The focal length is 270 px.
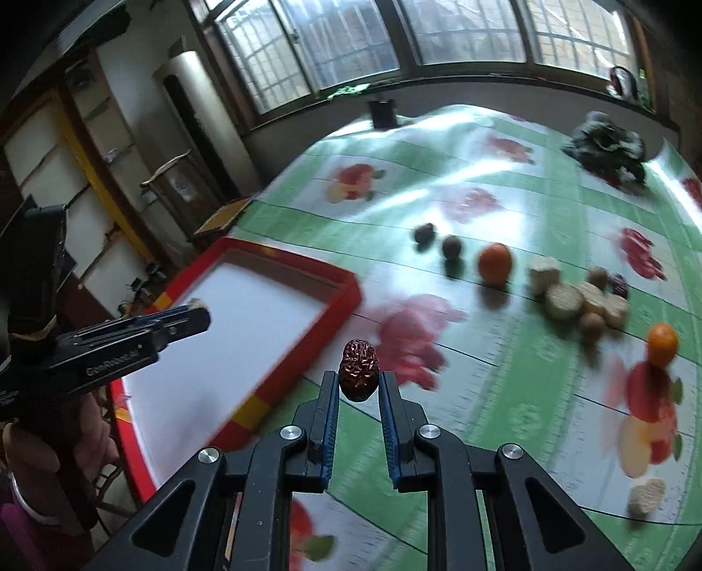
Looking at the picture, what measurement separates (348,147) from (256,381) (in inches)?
16.47

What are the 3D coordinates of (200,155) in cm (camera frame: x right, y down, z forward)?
(-107.5, -110.3, 143.6)

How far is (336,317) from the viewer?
21.9cm

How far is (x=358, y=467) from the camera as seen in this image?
151 mm

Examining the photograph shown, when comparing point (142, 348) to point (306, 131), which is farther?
point (306, 131)

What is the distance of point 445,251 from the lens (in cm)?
22.9

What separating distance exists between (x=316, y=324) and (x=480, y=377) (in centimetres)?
12.5

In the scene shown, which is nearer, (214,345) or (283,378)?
(283,378)

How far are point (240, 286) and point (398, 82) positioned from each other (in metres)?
1.344

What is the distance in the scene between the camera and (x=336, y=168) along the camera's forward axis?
40.2 centimetres

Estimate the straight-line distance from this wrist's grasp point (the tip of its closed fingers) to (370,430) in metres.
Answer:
0.055

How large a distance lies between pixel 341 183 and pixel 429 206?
0.150m

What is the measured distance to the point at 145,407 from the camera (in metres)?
0.227

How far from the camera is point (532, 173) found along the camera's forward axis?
303mm

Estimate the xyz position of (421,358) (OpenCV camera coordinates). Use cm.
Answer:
(4.9, 3.3, 18.8)

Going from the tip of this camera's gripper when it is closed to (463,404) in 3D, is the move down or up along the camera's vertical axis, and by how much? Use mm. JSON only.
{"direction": "down", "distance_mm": 23}

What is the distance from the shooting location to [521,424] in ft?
0.441

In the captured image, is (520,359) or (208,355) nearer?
(520,359)

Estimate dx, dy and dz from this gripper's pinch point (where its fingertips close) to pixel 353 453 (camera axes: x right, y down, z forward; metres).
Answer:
(-0.001, 0.054, 0.029)

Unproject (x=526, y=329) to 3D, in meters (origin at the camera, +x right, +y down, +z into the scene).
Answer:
(0.130, 0.012, 0.173)

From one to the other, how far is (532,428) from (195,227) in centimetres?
192.7

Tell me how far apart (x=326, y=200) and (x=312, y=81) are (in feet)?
5.025

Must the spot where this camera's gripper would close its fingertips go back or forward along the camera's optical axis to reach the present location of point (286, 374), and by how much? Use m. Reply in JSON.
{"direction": "forward", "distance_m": 0.064}

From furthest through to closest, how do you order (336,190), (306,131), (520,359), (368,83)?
1. (306,131)
2. (368,83)
3. (336,190)
4. (520,359)

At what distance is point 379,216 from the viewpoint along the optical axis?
330 millimetres

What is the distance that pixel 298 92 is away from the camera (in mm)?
1434

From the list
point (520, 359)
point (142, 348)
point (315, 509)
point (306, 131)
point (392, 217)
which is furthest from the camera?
point (306, 131)
